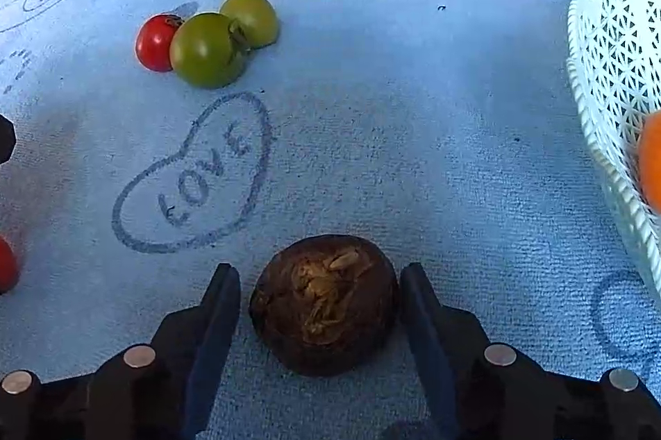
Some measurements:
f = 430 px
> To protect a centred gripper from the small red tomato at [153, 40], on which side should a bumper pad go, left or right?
Left
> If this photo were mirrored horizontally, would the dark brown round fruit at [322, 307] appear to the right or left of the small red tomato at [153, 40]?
Left
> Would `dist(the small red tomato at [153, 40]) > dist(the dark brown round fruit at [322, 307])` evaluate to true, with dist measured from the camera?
Yes
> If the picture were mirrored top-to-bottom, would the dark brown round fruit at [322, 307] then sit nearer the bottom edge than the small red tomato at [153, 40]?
No
